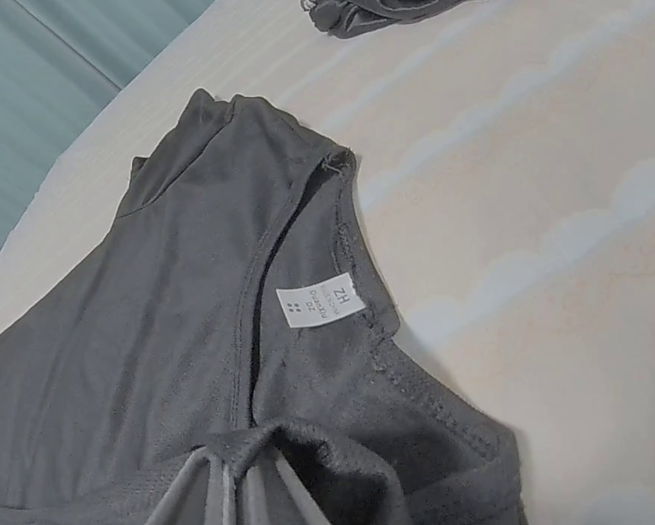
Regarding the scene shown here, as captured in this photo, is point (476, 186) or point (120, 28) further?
point (120, 28)

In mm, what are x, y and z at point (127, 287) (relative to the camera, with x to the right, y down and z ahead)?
(-151, 20, 271)

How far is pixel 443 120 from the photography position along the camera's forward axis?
187 millimetres

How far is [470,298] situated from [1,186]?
2.404 m

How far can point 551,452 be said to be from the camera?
9.5cm

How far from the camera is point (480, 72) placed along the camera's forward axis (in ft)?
0.620

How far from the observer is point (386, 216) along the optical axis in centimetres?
17.6

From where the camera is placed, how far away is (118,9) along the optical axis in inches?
47.14

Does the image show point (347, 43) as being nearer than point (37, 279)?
Yes

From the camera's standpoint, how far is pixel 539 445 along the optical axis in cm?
9.8

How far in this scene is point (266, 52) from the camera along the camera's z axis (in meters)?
0.394

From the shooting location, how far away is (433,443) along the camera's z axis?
0.340 feet

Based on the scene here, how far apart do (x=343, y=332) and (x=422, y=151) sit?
9.4cm

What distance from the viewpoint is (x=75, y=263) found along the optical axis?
0.384 metres

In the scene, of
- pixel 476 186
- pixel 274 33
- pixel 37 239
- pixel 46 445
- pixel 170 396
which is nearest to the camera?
pixel 476 186

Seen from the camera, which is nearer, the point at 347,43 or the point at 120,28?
the point at 347,43

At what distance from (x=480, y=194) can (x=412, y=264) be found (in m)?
0.039

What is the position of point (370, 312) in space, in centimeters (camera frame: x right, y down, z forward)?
(1.7, 1.9, 15.1)

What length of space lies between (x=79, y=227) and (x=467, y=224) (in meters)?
0.494

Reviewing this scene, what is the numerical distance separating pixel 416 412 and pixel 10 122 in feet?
6.948

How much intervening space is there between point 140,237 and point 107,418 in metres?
0.162

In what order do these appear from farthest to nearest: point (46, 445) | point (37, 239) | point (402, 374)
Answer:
point (37, 239)
point (46, 445)
point (402, 374)

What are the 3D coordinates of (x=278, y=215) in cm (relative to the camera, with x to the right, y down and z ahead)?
(-2.6, -2.6, 21.3)
